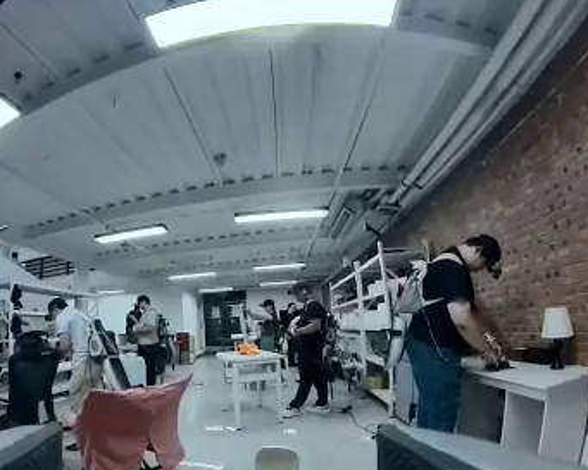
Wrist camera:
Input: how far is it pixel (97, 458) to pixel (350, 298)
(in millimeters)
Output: 4589 mm
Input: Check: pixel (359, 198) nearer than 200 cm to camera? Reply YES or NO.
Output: NO
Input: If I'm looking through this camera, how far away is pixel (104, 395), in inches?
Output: 31.5 in
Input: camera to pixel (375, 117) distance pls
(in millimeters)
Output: 2610 mm
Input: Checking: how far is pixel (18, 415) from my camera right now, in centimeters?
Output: 74.4 cm
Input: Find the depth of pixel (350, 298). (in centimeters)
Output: 484.9 cm
